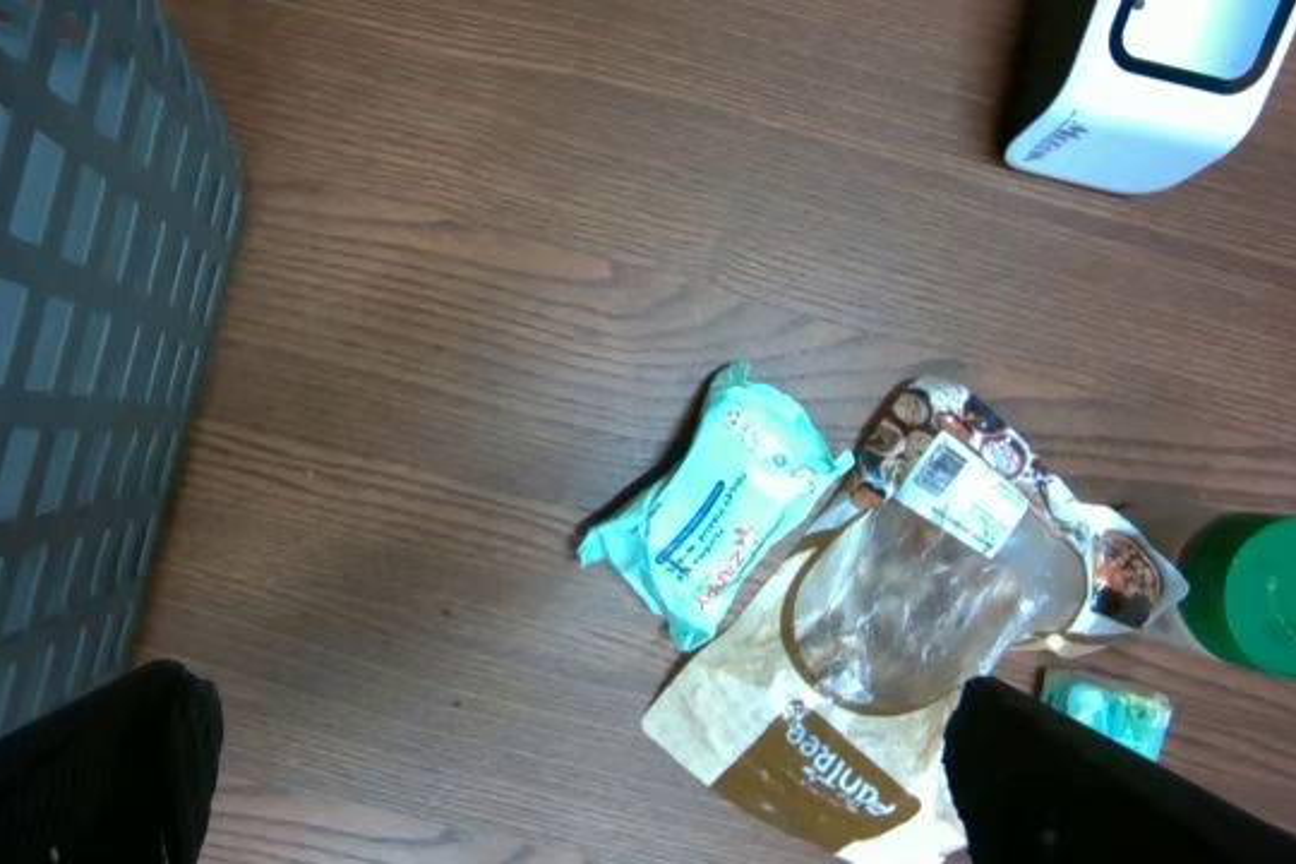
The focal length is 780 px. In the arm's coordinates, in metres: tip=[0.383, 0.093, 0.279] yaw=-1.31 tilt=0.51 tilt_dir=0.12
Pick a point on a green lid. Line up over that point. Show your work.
Green lid: pixel (1263, 562)
Going straight down, the gripper lands at: (527, 532)
Error right in the picture ≈ 0.297 m
Error up in the picture ≈ -0.004 m
Picture right, in the arm's axes = (cos(yaw), sin(yaw)) = (cos(-1.31), sin(-1.31)) = (0.258, -0.966)
Picture up, in the arm's axes = (-sin(yaw), cos(yaw)) = (0.966, 0.258)
Move = error right × picture right + error up × picture up = 0.297 × (0.258, -0.966) + (-0.004) × (0.966, 0.258) = (0.073, -0.288) m
Goal = tip + move = (0.383, 0.093) + (0.073, -0.288) = (0.456, -0.195) m
Length of the move = √(0.073² + (-0.288)²) = 0.297 m
Already lined up (within 0.02 m)? 0.297 ≥ 0.02, so no
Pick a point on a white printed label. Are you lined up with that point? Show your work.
White printed label: pixel (954, 490)
Going straight down, the gripper lands at: (527, 532)
Error right in the picture ≈ 0.192 m
Error up in the picture ≈ 0.023 m
Picture right, in the arm's axes = (cos(yaw), sin(yaw)) = (cos(-1.31), sin(-1.31)) = (0.258, -0.966)
Picture up, in the arm's axes = (-sin(yaw), cos(yaw)) = (0.966, 0.258)
Move = error right × picture right + error up × picture up = 0.192 × (0.258, -0.966) + 0.023 × (0.966, 0.258) = (0.072, -0.180) m
Goal = tip + move = (0.383, 0.093) + (0.072, -0.180) = (0.455, -0.087) m
Length of the move = √(0.072² + (-0.180)²) = 0.194 m
Lined up (within 0.02 m)? 0.194 ≥ 0.02, so no
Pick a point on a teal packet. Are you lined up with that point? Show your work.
Teal packet: pixel (682, 541)
Going straight down, the gripper lands at: (527, 532)
Error right in the picture ≈ 0.069 m
Error up in the picture ≈ -0.001 m
Picture right, in the arm's axes = (cos(yaw), sin(yaw)) = (cos(-1.31), sin(-1.31)) = (0.258, -0.966)
Picture up, in the arm's axes = (-sin(yaw), cos(yaw)) = (0.966, 0.258)
Move = error right × picture right + error up × picture up = 0.069 × (0.258, -0.966) + (-0.001) × (0.966, 0.258) = (0.017, -0.067) m
Goal = tip + move = (0.383, 0.093) + (0.017, -0.067) = (0.400, 0.026) m
Length of the move = √(0.017² + (-0.067)²) = 0.069 m
Lined up (within 0.02 m)? 0.069 ≥ 0.02, so no
